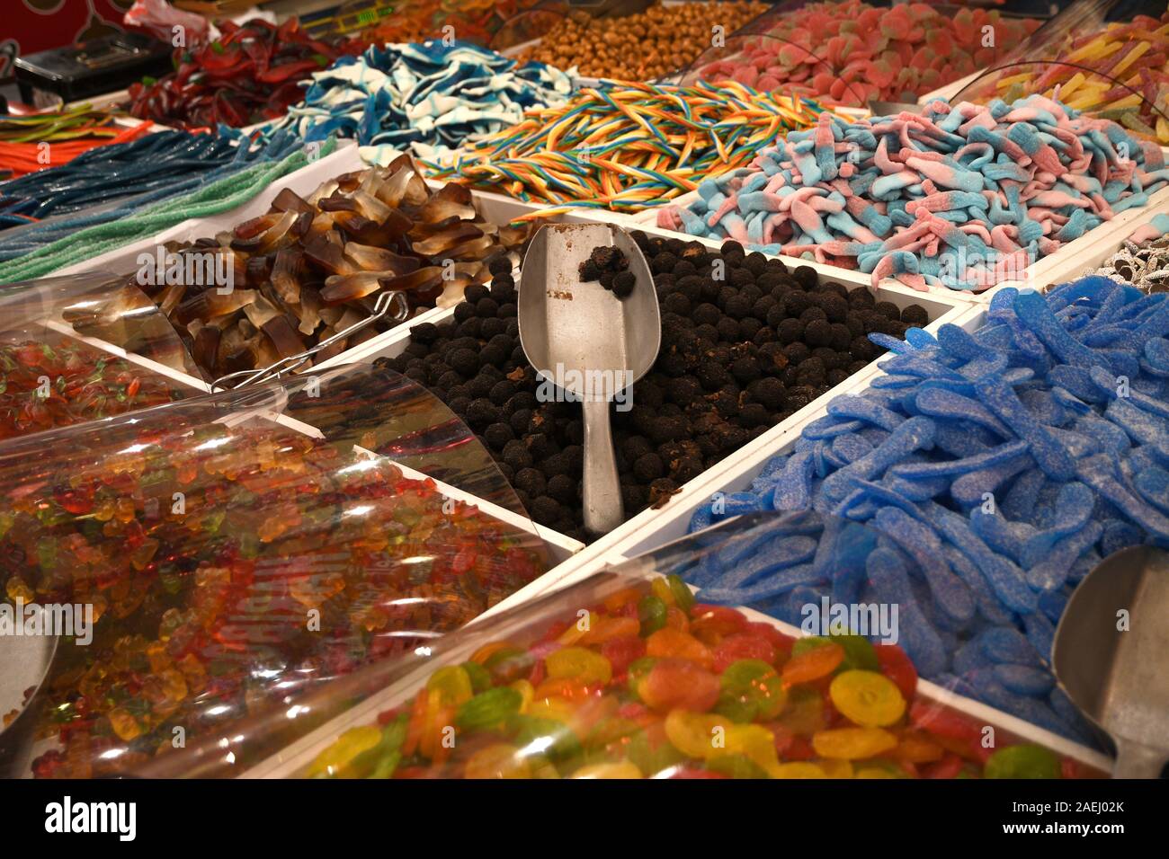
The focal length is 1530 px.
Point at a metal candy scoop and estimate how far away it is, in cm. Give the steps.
Location: (588, 342)
Edges: (574, 224), (611, 529)
Size in pixels = √((611 − 574)² + (529 − 224)²) = 307 px
Actual size ≈ 20.1 cm
Depth = focal length × actual size ÷ size in pixels = 1530 × 20.1 ÷ 307 = 100.2 cm
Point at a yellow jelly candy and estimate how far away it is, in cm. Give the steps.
Location: (852, 742)
Edges: (811, 745), (896, 741)
Size in pixels = √((896 − 811)² + (745 − 741)²) = 85 px
Actual size ≈ 3.6 cm
Depth = focal length × actual size ÷ size in pixels = 1530 × 3.6 ÷ 85 = 64.8 cm
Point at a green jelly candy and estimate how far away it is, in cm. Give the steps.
Location: (1021, 763)
Edges: (986, 763), (1058, 762)
Size in pixels = √((1058 − 986)² + (763 − 762)²) = 72 px
Actual size ≈ 3.1 cm
Depth = focal length × actual size ÷ size in pixels = 1530 × 3.1 ÷ 72 = 65.9 cm
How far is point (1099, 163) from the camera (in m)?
1.227
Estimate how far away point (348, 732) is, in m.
0.682
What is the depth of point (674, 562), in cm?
75.5
